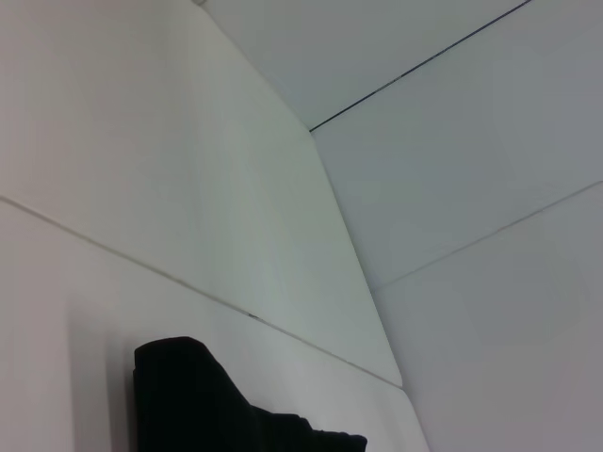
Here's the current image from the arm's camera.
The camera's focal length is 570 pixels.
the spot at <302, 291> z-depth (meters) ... 0.725
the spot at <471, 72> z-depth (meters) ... 1.072
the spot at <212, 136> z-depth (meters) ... 0.699
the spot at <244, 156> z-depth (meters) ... 0.767
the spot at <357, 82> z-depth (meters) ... 1.132
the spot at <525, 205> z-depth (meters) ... 0.955
